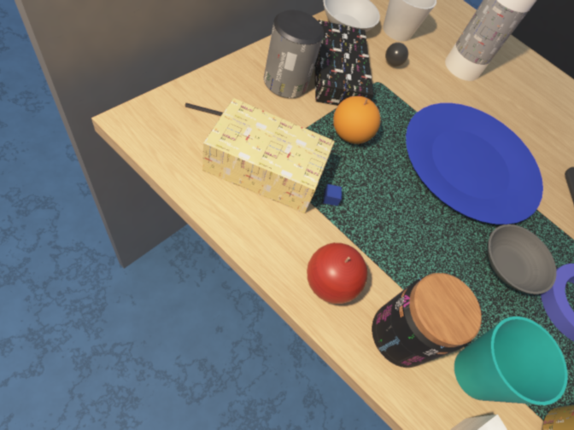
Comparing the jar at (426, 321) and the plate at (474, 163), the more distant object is the plate.
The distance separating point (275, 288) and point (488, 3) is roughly 61 cm.
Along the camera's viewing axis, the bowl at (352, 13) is 80 cm out.
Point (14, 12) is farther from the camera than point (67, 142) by 22 cm.
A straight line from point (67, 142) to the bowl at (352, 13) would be 94 cm long.
